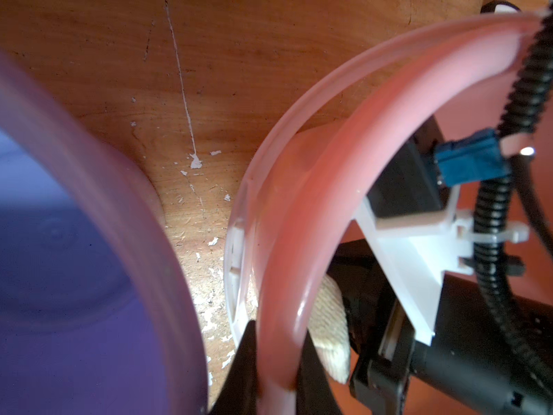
1. Is the camera more than 30cm away from the point at (112, 128)?
A) Yes B) No
B
2. Estimate the depth separation of the point at (161, 165) relative to the point at (268, 393).
A) 57cm B) 28cm C) 14cm D) 7cm
C
3. How much distance separates the camera from the point at (258, 114)?
A) 23cm B) 11cm
A
4. is the camera less than 53cm away from the point at (215, 310)
A) Yes B) No
A
